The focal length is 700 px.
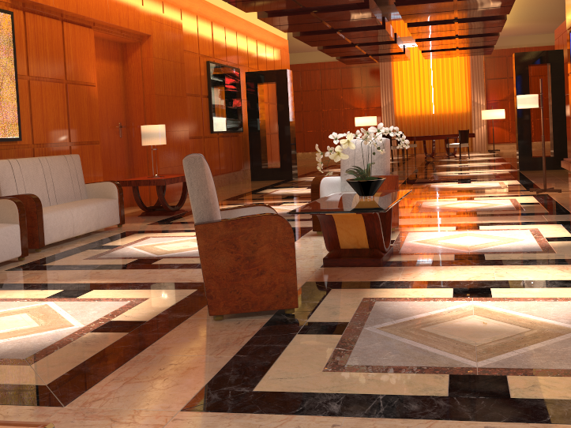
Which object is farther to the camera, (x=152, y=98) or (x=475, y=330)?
(x=152, y=98)

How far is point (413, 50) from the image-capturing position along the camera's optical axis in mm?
25861

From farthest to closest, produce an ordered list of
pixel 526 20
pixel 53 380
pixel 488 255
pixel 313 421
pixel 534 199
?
pixel 526 20, pixel 534 199, pixel 488 255, pixel 53 380, pixel 313 421

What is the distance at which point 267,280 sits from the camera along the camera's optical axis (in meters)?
4.09

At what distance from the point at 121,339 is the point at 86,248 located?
357cm

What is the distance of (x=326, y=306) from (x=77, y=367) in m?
1.51

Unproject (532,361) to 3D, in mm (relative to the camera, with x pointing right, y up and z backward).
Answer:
(1095, -650, -3121)

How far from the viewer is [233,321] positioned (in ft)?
13.5

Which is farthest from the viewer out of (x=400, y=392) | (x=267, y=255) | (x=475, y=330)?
(x=267, y=255)

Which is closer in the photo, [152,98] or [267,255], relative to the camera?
[267,255]

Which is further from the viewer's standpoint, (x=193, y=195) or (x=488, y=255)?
(x=488, y=255)

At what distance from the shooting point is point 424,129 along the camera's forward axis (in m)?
26.2

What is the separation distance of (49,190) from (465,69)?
20.5 m

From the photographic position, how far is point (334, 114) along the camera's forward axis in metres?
27.0

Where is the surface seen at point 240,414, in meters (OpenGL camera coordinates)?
(-0.17, -0.76, -2.76)

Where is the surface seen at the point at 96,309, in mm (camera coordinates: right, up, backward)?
(-1202, -607, -4583)

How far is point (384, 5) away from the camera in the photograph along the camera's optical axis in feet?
57.0

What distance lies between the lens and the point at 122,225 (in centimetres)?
901

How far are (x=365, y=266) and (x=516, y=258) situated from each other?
1.18 m

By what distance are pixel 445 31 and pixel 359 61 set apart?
661 centimetres

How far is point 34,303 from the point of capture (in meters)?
4.88

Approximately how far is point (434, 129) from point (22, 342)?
77.3 ft

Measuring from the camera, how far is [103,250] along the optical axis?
7022 millimetres
